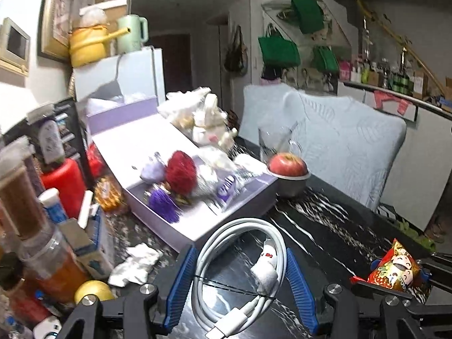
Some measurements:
Question: Camera's view: is leftward or rightward the way to push the red apple so it ends up touching the crumpled tissue?
Answer: leftward

Question: Which way, left or right in the camera's view, would the red apple move if kicked on the side turned away from the red knitted ball?
Answer: left

Question: If the camera pans right, does the crumpled tissue leave the frame earlier or later than whatever is at the centre right now?
Answer: earlier

